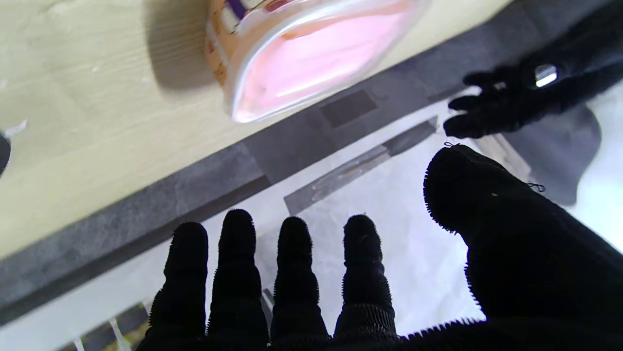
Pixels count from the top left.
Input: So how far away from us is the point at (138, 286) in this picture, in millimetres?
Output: 347
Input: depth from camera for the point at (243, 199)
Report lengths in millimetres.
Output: 424
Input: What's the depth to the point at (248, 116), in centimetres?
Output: 21.3
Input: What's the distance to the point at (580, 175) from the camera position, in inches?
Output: 27.6
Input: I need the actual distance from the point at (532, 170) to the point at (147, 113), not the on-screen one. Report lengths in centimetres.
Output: 85.3
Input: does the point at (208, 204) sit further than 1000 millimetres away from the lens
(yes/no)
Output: no
